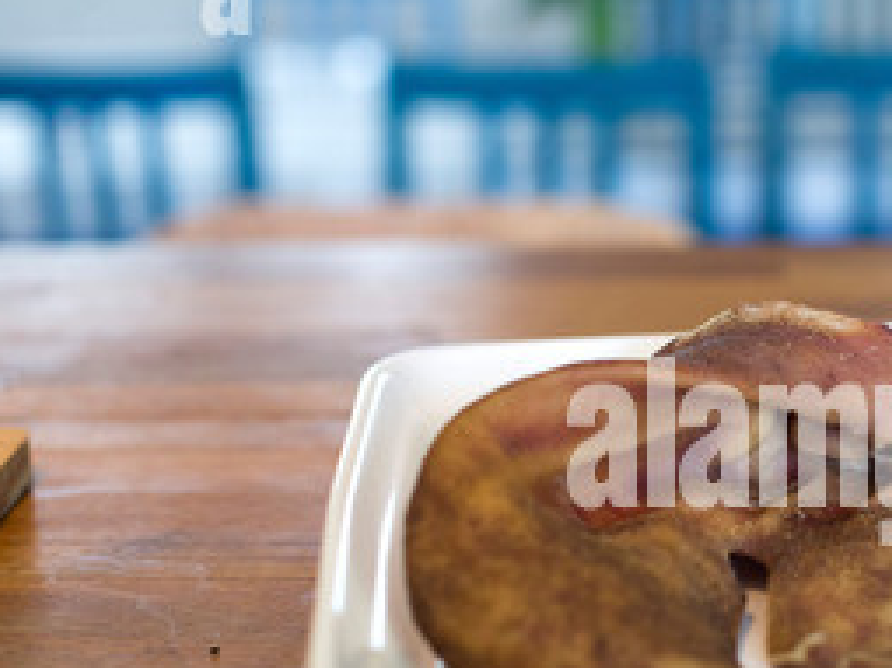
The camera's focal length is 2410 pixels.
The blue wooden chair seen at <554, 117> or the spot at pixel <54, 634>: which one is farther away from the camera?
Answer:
blue wooden chair seen at <554, 117>
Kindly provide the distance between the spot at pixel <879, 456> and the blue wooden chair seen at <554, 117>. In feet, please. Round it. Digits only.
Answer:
6
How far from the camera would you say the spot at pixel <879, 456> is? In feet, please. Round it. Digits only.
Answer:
4
